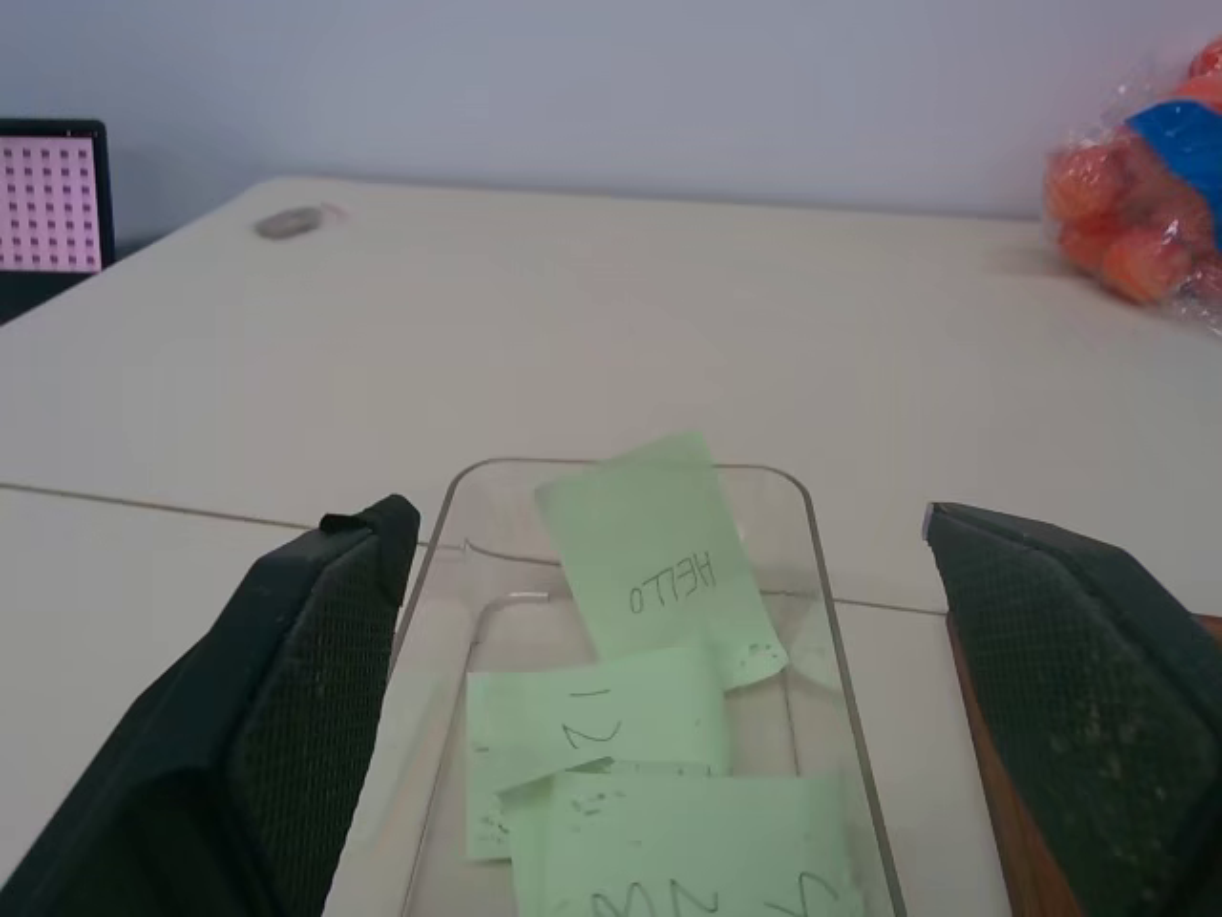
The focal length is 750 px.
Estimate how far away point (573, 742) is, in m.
0.189
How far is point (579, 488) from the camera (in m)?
0.220
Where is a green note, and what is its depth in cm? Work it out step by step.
Location: (659, 575)
Opposite edges: (579, 608), (744, 547)
Span in pixels = sqrt((744 - 579)^2 + (608 - 547)^2) = 176 px
Actual span: about 5.0 cm
Distance = focal length * actual span / span in pixels = 750 * 5.0 / 176 = 21.3 cm
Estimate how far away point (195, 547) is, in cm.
26.7
